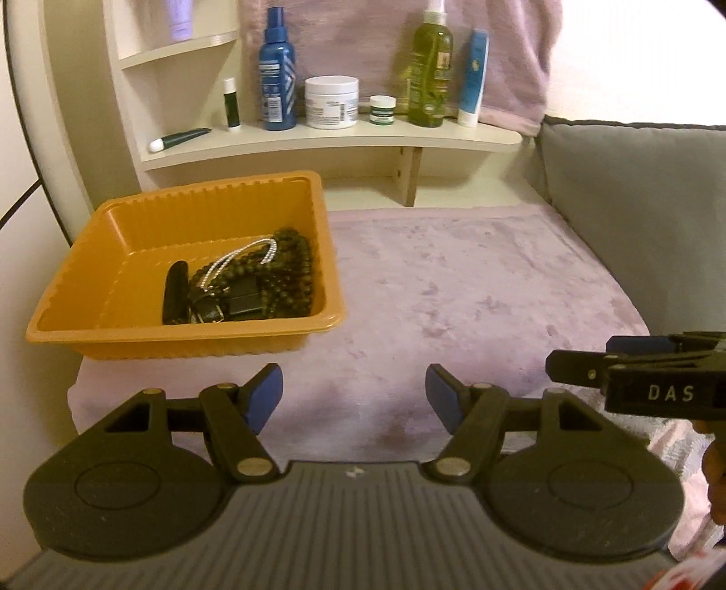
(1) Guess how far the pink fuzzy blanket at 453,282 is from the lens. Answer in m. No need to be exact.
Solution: About 0.33 m
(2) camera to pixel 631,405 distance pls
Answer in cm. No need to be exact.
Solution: About 11 cm
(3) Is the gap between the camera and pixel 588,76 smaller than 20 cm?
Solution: Nope
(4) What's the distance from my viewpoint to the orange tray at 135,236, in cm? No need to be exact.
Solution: About 34 cm
